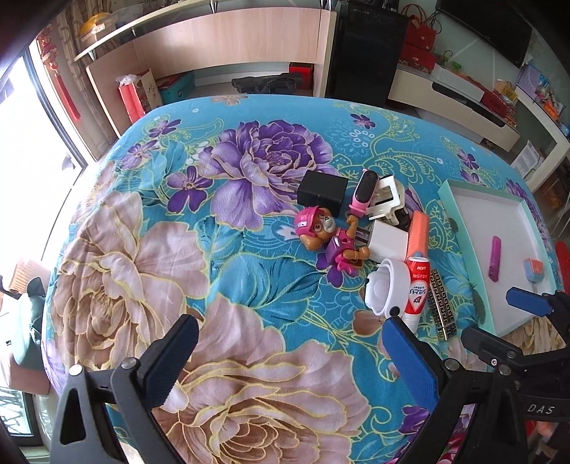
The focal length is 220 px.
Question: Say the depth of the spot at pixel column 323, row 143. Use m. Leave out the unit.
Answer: 0.31

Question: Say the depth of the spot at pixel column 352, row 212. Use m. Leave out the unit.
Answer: 0.23

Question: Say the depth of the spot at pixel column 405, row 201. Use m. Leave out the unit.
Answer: 0.27

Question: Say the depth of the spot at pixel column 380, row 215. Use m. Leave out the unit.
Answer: 0.22

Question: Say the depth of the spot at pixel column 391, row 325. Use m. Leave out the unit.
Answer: 0.09

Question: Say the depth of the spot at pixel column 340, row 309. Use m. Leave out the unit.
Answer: 0.19

